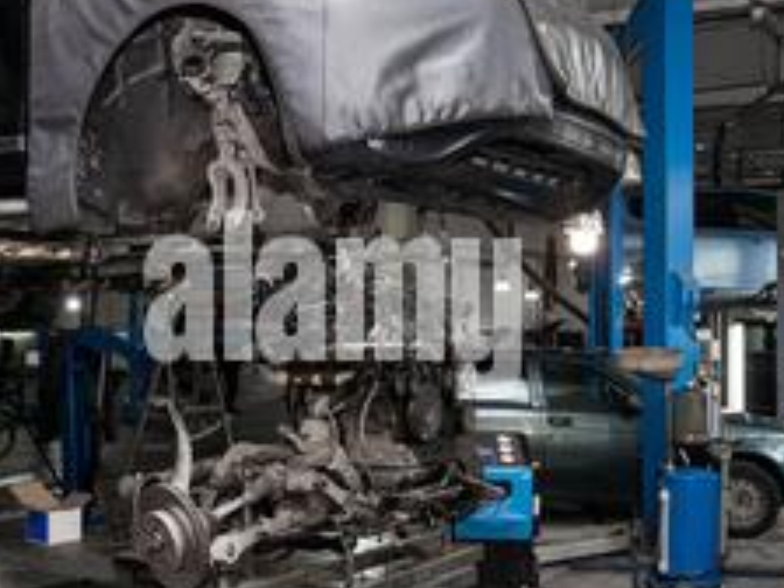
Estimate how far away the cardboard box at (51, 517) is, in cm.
348.1
